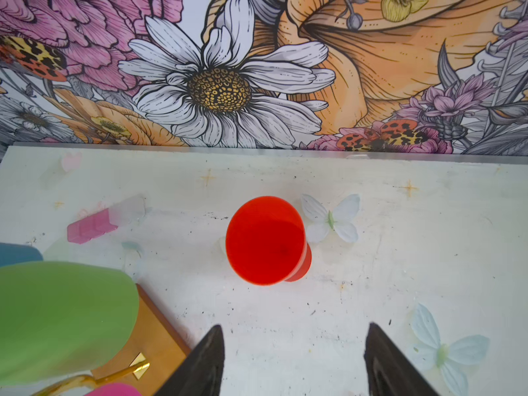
lateral gap from the jaws to the fabric butterfly @ 328,220: right: 5.5 centimeters
the fabric butterfly @ 328,220 along-axis offset from fingertips: 27.2 centimeters
